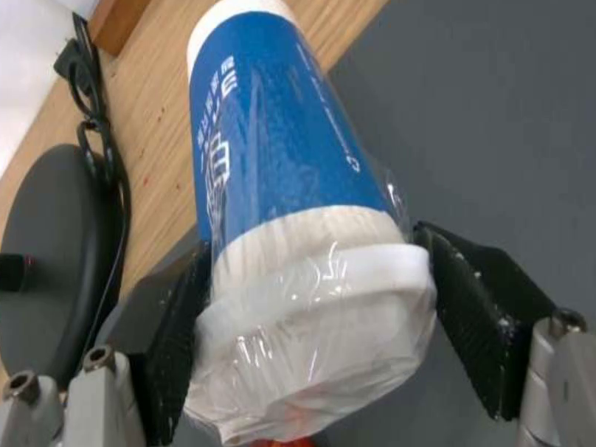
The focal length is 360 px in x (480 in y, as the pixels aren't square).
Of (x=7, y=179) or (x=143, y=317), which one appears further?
(x=7, y=179)

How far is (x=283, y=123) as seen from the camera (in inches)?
5.35

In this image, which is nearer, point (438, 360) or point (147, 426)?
point (147, 426)

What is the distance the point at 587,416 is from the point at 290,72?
0.411ft

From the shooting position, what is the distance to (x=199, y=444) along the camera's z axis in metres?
0.20

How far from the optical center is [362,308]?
108 millimetres

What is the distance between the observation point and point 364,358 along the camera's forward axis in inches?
4.33

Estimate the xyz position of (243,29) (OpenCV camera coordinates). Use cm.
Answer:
(-2.6, -6.7, 16.7)

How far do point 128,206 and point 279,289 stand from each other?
23.4 centimetres

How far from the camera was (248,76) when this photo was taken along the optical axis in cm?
15.1

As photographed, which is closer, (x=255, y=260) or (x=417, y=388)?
(x=255, y=260)

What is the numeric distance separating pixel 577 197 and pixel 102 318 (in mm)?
297

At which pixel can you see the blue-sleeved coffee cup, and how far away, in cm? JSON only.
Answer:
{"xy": [285, 179], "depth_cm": 12.3}

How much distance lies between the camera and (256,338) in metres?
0.10

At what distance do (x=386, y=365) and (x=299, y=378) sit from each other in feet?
0.10

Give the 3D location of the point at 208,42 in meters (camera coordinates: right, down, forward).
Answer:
(-0.043, -0.065, 0.173)

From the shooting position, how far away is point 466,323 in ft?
0.35

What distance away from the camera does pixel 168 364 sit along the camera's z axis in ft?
0.31
